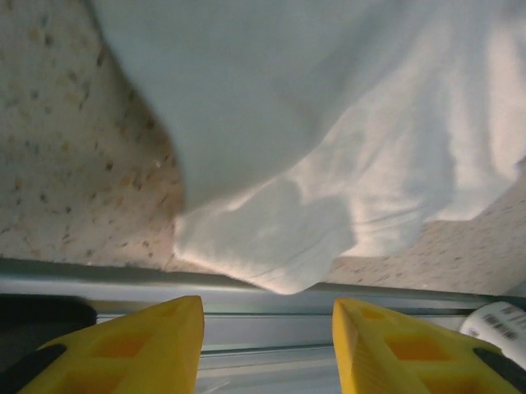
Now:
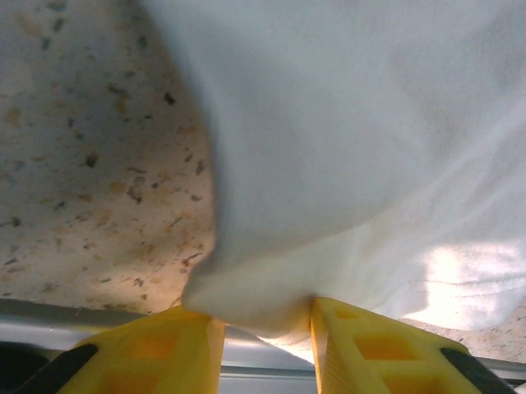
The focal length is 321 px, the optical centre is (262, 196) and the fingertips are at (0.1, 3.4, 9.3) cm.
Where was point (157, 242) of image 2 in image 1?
[154, 214]
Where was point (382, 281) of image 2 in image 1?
[313, 228]
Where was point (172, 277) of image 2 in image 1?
[166, 239]
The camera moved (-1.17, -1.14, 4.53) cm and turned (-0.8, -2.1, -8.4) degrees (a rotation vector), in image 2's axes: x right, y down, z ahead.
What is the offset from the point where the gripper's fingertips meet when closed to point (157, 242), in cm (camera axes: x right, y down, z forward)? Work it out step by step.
Same point in image 1: (154, 214)
Lens distortion: small
Without the rotation = (154, 214) rotated by (0.8, 2.1, 8.4) degrees = (166, 194)
Disparity in y = 194 - 242 = -48 px
Pixels from centre = 194 - 196 = -2 px
Depth = (focal length * move down - pixels from centre * move ahead) / disparity = (321 * (-1.14) - (-2) * 4.53) / (-48) = (-365.94 - (-9.06)) / (-48) = -356.88 / (-48) = 7.4 cm
Right of the camera = (x - centre x) * depth / focal length = (157 - 262) * 7.4 / 321 = -2.4 cm
Down from the camera = (y - centre y) * depth / focal length = (242 - 196) * 7.4 / 321 = 1.1 cm
From the fingertips = (right, down, depth) - fingertips = (-2.4, 1.1, 7.4) - (0.1, 3.4, 9.3) = (-2.5, -2.3, -1.9) cm
Between the fingers? no
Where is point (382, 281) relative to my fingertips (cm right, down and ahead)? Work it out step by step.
Same point in image 1: (313, 228)
Lens distortion: small
Without the rotation = (313, 228) rotated by (0.8, 2.1, 8.4) degrees = (320, 232)
Disparity in x = 320 - 382 = -62 px
Pixels from centre = 320 - 262 = 58 px
Depth = (focal length * move right - pixels from centre * move ahead) / disparity = (321 * (-1.17) - 58 * 4.53) / (-62) = (-375.57 - 262.74) / (-62) = -638.31 / (-62) = 10.3 cm
Right of the camera = (x - centre x) * depth / focal length = (382 - 262) * 10.3 / 321 = 3.9 cm
Down from the camera = (y - centre y) * depth / focal length = (281 - 196) * 10.3 / 321 = 2.7 cm
From the fingertips = (right, down, depth) - fingertips = (3.9, 2.7, 10.3) - (0.1, 3.4, 9.3) = (3.8, -0.7, 1.0) cm
Between the fingers? maybe
